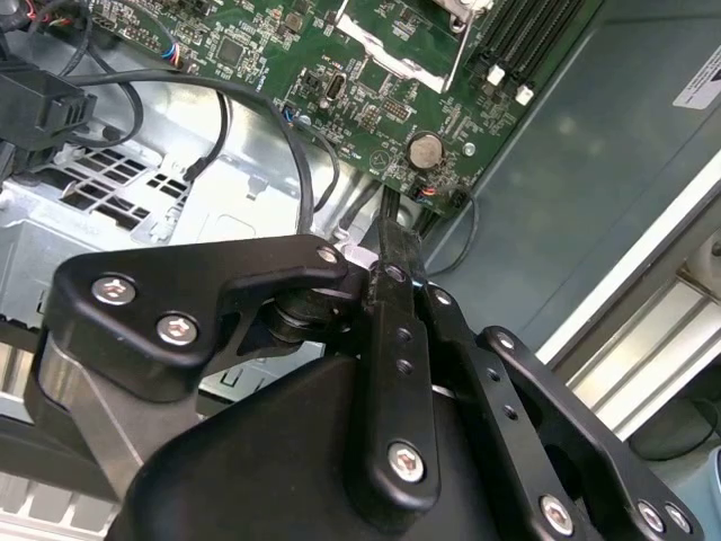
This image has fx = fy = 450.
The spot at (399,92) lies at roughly 10.1 inches from the camera.
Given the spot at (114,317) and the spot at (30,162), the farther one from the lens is the spot at (30,162).
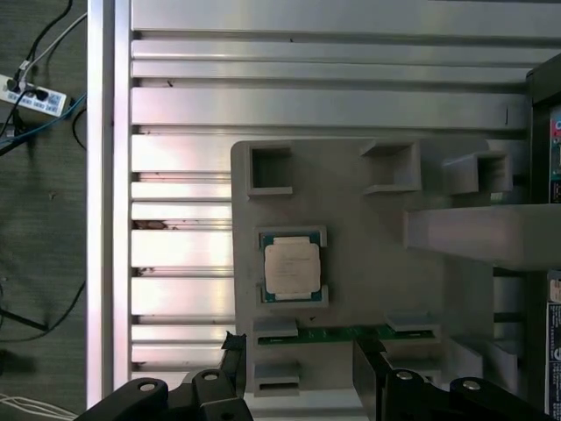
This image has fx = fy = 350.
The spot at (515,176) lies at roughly 11.7 inches from the camera.
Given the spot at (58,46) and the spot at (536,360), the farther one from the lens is the spot at (58,46).
